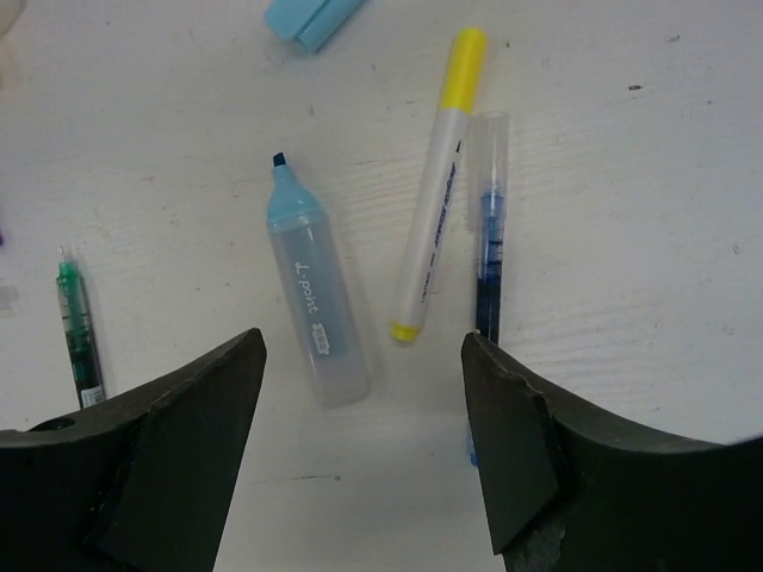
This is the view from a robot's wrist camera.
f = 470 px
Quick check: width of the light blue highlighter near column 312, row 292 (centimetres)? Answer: 2.6 centimetres.
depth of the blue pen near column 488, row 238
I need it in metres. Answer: 0.185 metres.
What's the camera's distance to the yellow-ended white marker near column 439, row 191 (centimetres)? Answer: 18.8 centimetres.
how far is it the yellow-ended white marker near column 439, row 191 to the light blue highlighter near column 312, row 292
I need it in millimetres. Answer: 65 millimetres.
